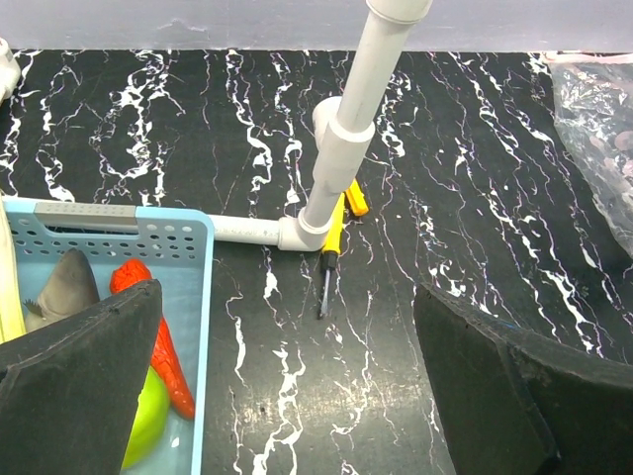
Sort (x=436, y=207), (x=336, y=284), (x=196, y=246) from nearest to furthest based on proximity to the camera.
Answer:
(x=196, y=246) < (x=336, y=284) < (x=436, y=207)

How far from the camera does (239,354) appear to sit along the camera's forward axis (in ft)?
1.251

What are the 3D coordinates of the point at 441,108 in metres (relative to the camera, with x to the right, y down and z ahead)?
(0.171, -0.177, 0.596)

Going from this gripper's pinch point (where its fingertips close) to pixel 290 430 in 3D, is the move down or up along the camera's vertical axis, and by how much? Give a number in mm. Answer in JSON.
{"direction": "down", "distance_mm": 144}

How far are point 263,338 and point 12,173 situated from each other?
320 mm

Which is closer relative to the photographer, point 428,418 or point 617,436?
point 617,436

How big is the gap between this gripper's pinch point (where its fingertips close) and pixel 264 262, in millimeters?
286

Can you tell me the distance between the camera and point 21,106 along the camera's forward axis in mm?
478

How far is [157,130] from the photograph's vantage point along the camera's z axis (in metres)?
0.495

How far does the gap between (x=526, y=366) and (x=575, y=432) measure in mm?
15

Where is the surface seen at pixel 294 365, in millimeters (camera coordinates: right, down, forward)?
(-20, 116, 385)

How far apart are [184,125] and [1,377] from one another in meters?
0.479

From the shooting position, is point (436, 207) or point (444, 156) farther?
point (444, 156)

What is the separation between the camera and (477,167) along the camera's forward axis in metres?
0.550

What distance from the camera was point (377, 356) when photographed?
1.323 feet

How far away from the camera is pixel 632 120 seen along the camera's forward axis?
65.2 centimetres

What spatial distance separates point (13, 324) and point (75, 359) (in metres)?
0.272

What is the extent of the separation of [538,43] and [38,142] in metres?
0.739

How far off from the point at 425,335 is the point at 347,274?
301 millimetres

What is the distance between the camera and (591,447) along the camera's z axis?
65mm

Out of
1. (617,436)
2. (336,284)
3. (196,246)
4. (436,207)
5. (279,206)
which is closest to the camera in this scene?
(617,436)

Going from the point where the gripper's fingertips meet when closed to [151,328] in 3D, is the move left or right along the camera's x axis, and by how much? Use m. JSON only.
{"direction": "left", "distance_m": 0.044}

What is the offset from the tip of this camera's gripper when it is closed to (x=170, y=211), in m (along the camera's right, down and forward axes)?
(-0.110, -0.041, 0.200)

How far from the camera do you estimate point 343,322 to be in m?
0.415

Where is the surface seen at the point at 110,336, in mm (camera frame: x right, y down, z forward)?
(-53, 25, 106)

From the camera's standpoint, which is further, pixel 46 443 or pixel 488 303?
pixel 488 303

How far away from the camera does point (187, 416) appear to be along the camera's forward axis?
336mm
